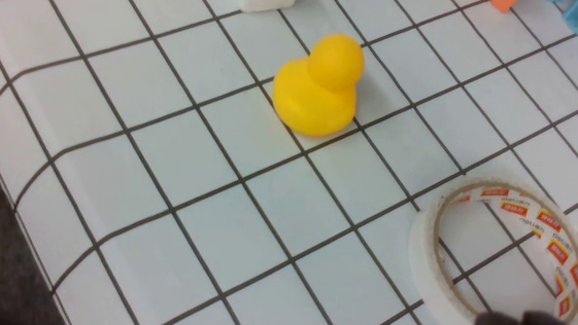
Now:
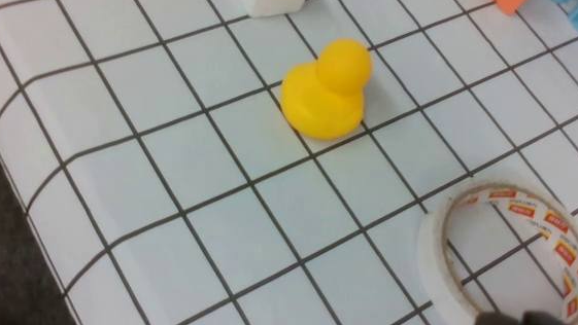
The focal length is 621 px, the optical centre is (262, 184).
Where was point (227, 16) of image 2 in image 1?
[219, 11]
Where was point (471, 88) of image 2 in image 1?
[464, 86]
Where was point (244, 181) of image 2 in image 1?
[235, 178]
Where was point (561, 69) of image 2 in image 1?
[555, 67]
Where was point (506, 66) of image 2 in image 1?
[500, 63]
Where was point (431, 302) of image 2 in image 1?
[422, 301]
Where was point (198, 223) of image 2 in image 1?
[188, 220]
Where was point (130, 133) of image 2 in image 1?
[119, 128]
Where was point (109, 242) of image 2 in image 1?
[97, 239]
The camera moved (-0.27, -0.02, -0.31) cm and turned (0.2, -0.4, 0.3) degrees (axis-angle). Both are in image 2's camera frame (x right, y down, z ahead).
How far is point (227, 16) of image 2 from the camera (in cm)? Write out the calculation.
In image 1: (219, 11)
Lens distortion: small
Without the rotation = (219, 11) rotated by (-0.2, 0.4, -0.3) degrees = (222, 14)
Shift in x = 222 − 227 = -5 px, too small to triangulate
Estimated depth ≈ 37.1 cm
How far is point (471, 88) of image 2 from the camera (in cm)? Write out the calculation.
In image 1: (464, 86)
Lens distortion: small
Without the rotation = (464, 86) rotated by (-0.2, 0.4, -0.3) degrees = (468, 87)
Shift in x = 468 − 471 = -3 px, too small to triangulate
Estimated depth ≈ 38.6 cm
